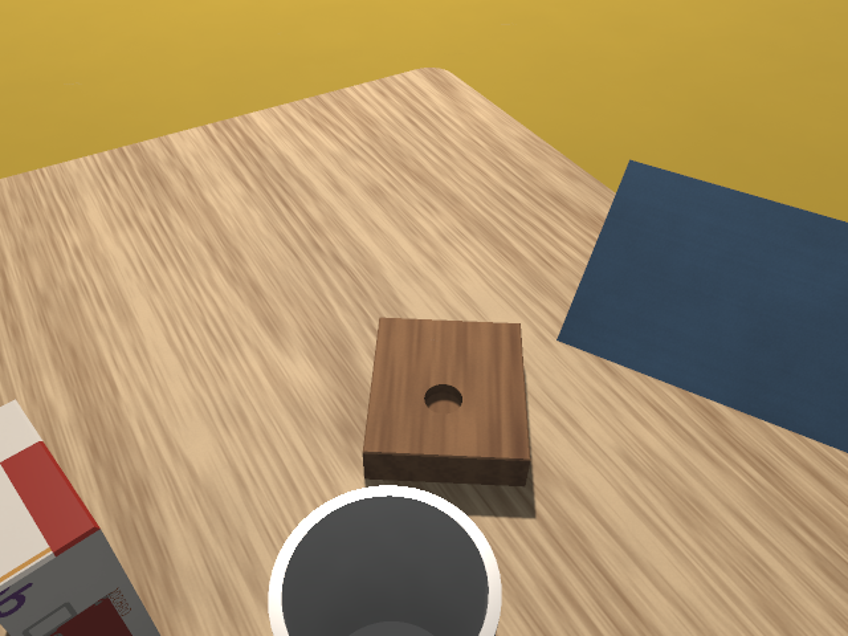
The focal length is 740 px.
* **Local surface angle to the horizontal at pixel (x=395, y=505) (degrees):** 89
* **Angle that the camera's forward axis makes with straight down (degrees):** 46
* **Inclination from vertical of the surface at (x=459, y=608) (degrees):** 2
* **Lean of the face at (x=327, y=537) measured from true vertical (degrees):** 1
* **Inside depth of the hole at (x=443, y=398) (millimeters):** 5
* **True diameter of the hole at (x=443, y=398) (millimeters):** 13
